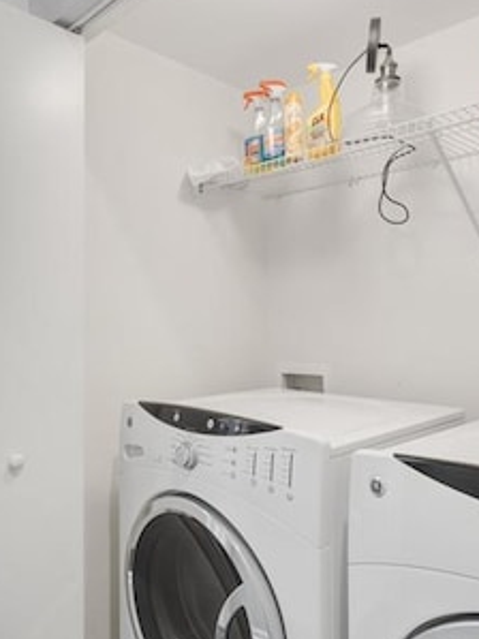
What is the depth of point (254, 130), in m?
1.719
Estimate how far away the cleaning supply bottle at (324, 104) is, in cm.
152.1
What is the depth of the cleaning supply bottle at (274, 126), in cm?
165.9
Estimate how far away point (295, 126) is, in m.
1.586
